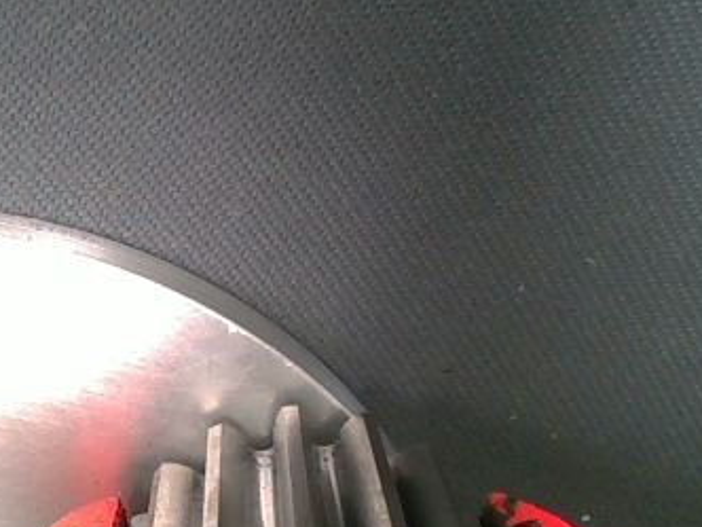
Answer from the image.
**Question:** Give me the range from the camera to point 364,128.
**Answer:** Approximately 3.7 inches

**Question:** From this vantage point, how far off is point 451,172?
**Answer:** Approximately 3.8 inches

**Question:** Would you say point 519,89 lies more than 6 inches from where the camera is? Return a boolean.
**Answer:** False

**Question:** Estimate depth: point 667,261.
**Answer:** Approximately 4.1 inches

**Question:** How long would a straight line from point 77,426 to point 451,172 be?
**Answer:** Approximately 2.1 inches

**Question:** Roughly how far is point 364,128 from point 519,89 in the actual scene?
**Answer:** Approximately 0.7 inches

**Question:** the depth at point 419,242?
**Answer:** Approximately 3.9 inches

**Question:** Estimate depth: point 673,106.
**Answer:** Approximately 3.9 inches

